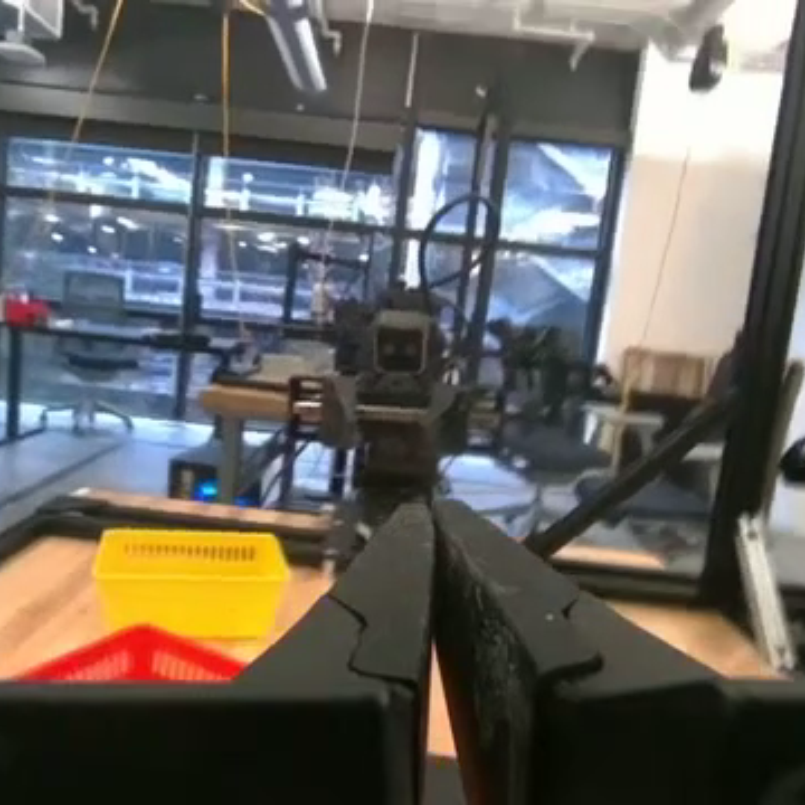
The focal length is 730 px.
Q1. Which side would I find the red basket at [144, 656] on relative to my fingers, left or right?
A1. left

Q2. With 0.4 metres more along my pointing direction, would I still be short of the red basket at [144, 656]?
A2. No.

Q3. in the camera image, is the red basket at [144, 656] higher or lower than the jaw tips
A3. Lower.

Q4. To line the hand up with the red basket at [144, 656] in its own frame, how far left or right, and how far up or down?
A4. Left by 0.155 metres, down by 0.251 metres.

